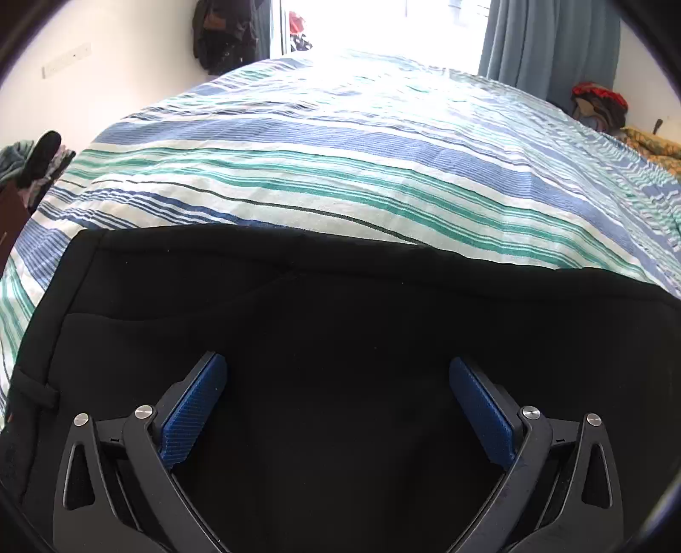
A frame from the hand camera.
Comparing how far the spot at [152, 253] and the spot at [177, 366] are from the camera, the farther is the spot at [152, 253].
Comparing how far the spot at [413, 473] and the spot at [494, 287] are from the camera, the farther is the spot at [494, 287].
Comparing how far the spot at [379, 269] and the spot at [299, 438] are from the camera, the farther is the spot at [379, 269].
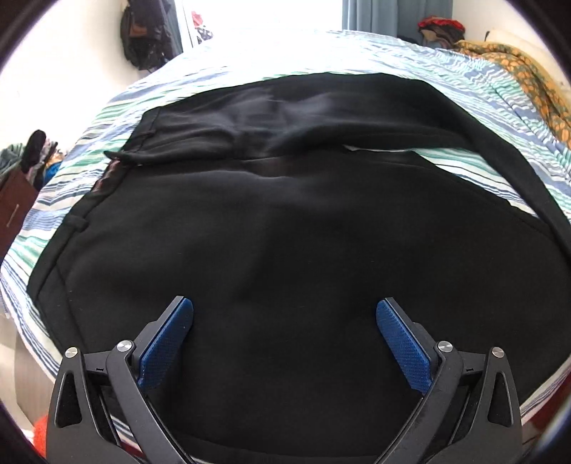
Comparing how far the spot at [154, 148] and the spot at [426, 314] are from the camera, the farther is the spot at [154, 148].
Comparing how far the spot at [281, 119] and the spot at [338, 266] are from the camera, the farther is the spot at [281, 119].
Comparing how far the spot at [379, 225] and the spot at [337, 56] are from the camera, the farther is the spot at [337, 56].
